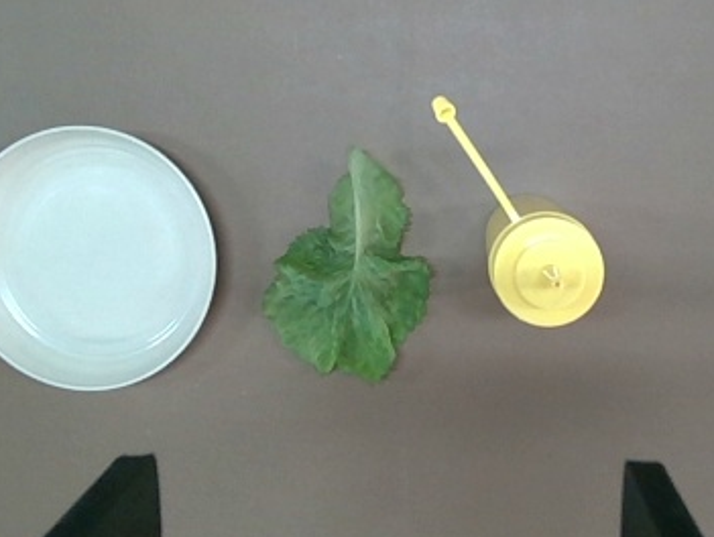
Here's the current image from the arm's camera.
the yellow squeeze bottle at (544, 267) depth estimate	419mm.
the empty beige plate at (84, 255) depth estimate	629mm.
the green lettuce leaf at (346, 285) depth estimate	592mm.
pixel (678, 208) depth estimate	565mm.
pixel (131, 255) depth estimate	624mm.
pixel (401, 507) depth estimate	634mm.
